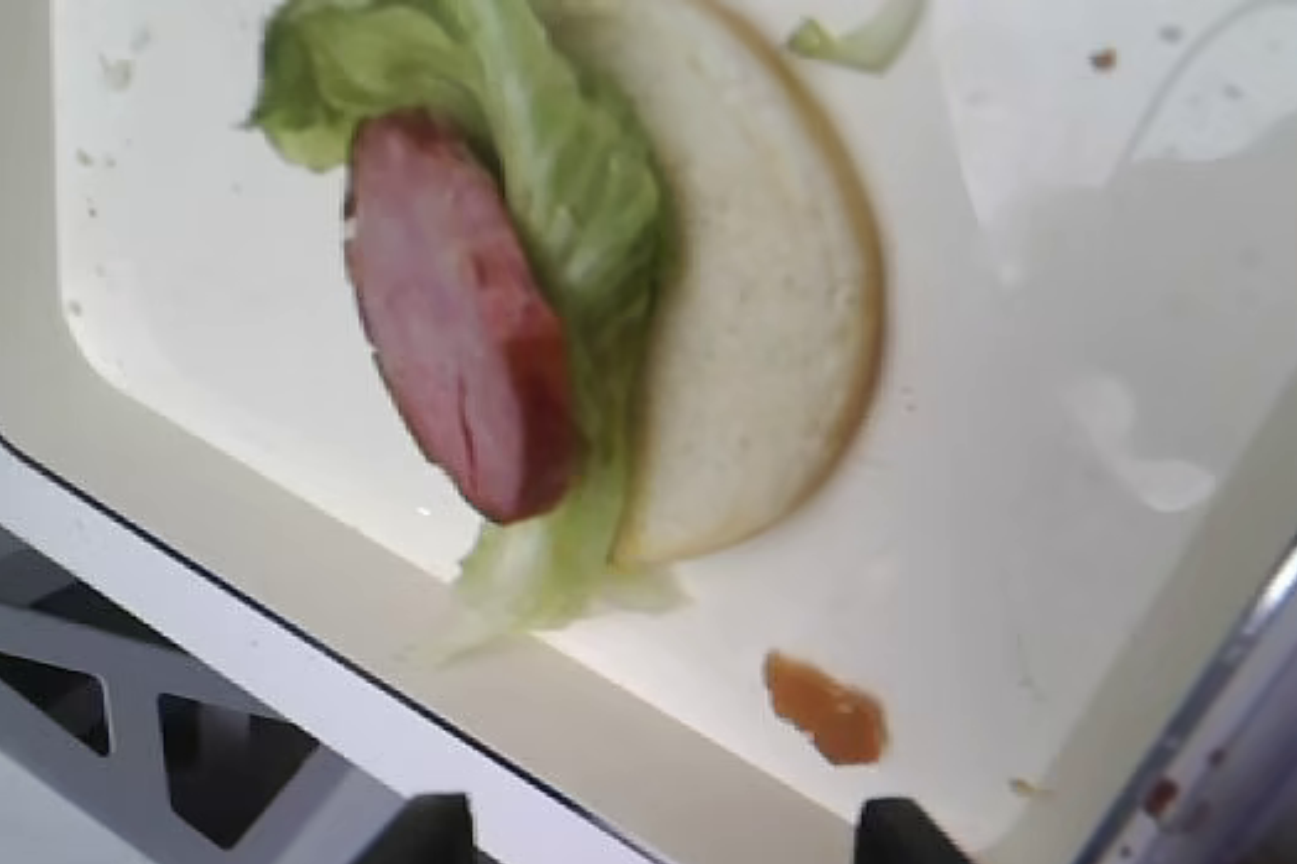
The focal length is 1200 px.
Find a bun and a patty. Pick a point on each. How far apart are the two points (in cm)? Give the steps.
Bun: at (748, 298), depth ≈ 17.3 cm
Patty: at (456, 308), depth ≈ 16.3 cm
Offset in the image plane ≈ 4.0 cm
Depth offset = 17.3 − 16.3 = 1.0 cm
Distance = √(offset in the image plane² + depth offset²) = √(4.0² + 1.0²) = 4.1 cm
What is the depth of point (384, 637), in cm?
23.9
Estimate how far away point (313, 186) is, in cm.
22.1
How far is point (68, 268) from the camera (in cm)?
26.6
